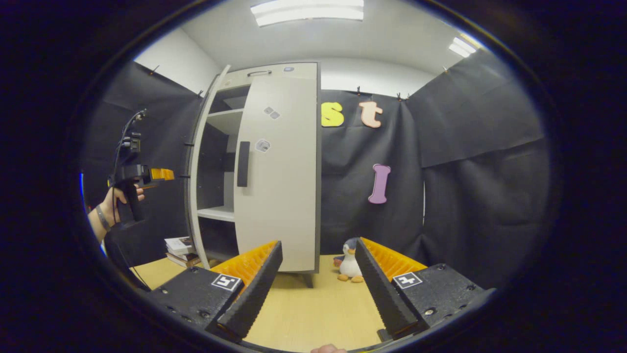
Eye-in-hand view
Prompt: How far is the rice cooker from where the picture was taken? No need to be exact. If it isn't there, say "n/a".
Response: n/a

Prompt: Does the spot at pixel <220, 154> lie beyond 160cm of the camera? Answer yes or no.
Response: No.

Prompt: Point to the black-and-white toy penguin, then give the depth in cm. If it isn't there, say "n/a".
Response: <349, 262>, 63cm

Prompt: Camera-to-spot at pixel <338, 194> range? No need to be exact.
Response: 102cm.

